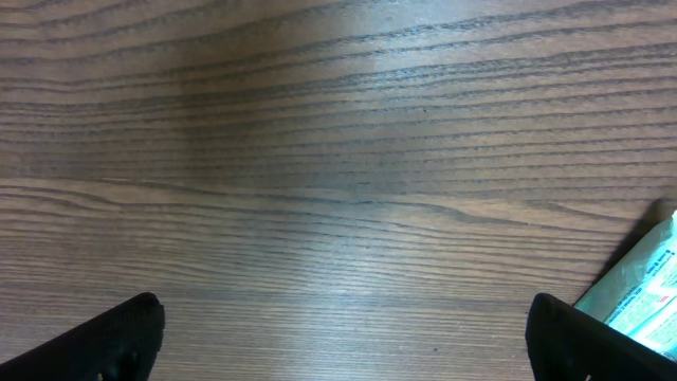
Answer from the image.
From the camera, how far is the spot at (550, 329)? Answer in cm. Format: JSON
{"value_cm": 7.7}
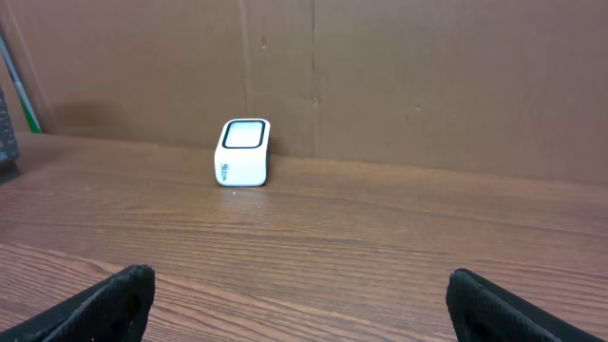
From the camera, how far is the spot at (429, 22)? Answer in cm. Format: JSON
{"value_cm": 50.5}
